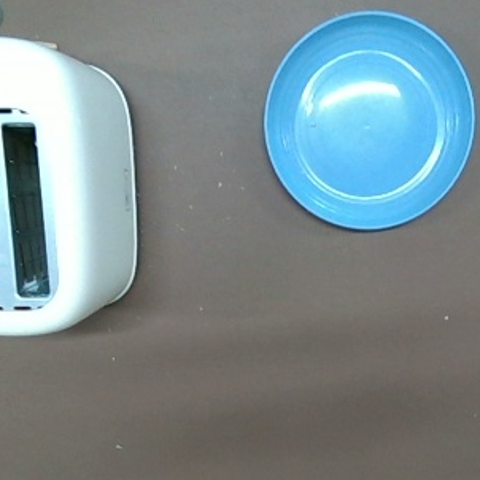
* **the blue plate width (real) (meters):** 0.197
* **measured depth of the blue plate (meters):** 0.592
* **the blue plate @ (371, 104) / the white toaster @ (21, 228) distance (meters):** 0.337
